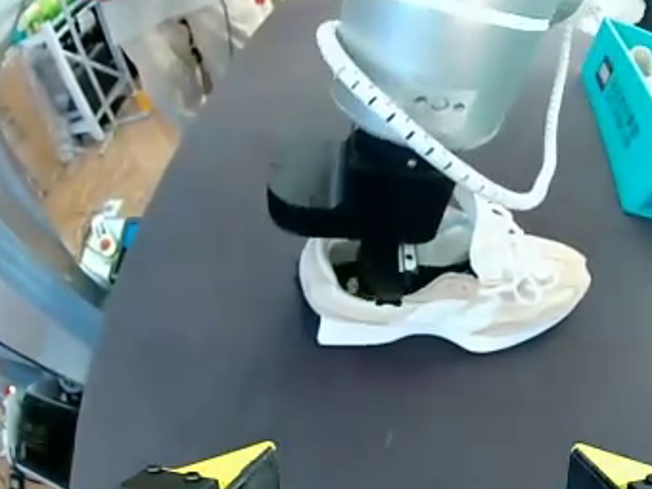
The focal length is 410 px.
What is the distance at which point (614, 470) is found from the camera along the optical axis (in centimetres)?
6.7

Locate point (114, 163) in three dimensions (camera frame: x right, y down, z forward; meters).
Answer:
(-1.044, -0.413, 1.747)

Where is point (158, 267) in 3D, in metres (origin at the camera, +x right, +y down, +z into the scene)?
(-0.207, 0.021, 0.465)

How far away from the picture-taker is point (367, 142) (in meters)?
0.218

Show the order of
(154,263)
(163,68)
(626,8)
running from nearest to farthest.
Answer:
(154,263), (163,68), (626,8)

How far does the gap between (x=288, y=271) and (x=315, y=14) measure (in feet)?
2.046

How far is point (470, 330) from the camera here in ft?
1.132

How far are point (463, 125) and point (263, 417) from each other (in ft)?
1.019

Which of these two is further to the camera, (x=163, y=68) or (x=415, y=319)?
(x=163, y=68)

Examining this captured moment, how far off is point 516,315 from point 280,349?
23.0cm

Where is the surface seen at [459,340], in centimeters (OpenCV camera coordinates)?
(12.4, 9.0, 35.7)

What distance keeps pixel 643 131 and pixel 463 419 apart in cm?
43.7

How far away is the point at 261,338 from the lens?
1.320ft

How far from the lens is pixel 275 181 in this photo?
25.6 cm

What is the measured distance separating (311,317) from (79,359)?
652 mm

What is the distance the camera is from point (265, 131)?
56.9cm

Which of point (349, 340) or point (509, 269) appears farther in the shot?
point (349, 340)

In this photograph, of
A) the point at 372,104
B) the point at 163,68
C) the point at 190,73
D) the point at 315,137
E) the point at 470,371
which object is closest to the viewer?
the point at 372,104

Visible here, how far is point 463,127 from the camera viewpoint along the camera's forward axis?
177 mm

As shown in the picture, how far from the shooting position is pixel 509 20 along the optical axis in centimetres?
12.9

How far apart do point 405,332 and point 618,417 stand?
0.247 metres

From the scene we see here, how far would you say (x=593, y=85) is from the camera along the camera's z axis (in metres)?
0.560

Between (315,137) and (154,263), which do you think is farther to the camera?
(315,137)
